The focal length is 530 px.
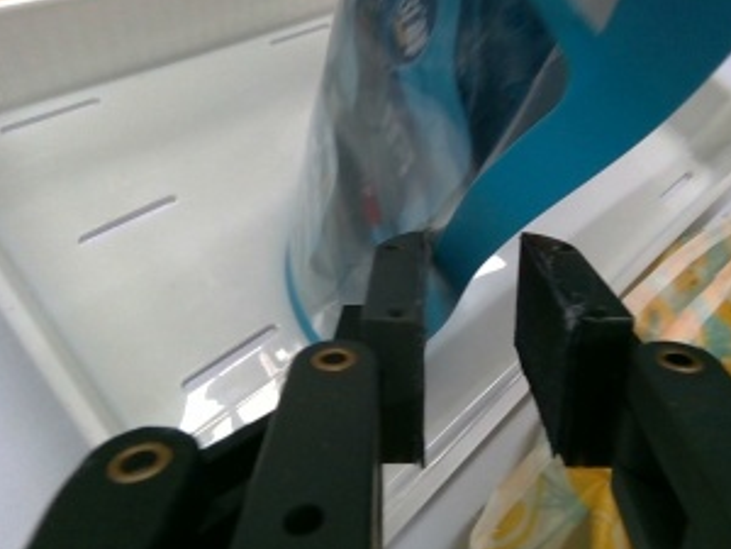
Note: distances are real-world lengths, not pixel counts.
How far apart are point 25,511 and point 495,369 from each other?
15.1 cm

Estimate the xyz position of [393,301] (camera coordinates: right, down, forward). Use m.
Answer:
(0.005, 0.004, 0.083)

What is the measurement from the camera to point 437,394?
0.619 ft

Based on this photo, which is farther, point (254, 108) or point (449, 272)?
point (254, 108)

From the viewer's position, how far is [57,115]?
0.687 feet

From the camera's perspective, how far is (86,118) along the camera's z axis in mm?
211

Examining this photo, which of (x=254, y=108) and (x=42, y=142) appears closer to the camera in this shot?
(x=42, y=142)

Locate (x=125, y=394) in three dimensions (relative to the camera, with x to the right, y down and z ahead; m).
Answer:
(-0.073, 0.037, 0.170)

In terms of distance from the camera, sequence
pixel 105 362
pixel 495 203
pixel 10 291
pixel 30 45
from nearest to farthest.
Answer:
pixel 495 203, pixel 10 291, pixel 105 362, pixel 30 45

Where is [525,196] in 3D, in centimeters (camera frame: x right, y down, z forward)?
(2.4, -1.2, 7.7)

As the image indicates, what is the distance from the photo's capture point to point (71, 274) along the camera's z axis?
0.184 meters

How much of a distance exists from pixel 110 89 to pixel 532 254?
0.193 meters

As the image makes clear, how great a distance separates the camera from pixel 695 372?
0.216 feet

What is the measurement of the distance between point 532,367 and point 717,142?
0.252 meters

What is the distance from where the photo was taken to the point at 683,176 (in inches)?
10.50

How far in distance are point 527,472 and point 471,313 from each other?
0.217ft

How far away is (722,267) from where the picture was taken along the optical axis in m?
0.203

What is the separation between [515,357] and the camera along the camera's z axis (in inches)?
7.89

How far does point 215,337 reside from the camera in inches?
7.23

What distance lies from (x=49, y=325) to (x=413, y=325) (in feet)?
0.465

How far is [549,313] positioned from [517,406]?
0.395ft

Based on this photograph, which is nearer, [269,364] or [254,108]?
[269,364]

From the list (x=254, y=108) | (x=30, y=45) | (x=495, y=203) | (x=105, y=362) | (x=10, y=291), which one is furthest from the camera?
(x=254, y=108)
